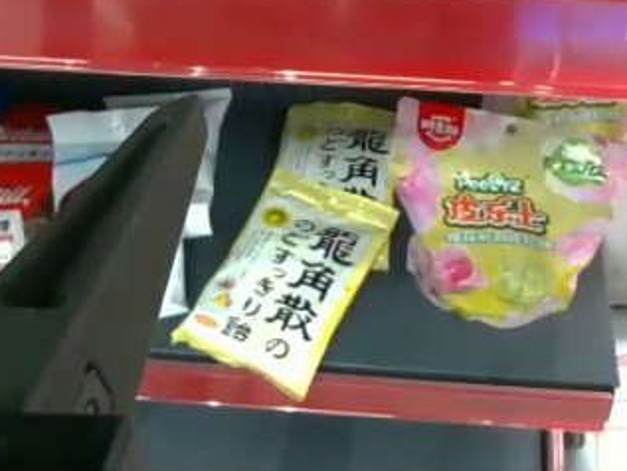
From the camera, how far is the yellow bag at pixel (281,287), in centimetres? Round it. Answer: Approximately 57 centimetres
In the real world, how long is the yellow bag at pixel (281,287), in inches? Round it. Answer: Approximately 7 inches
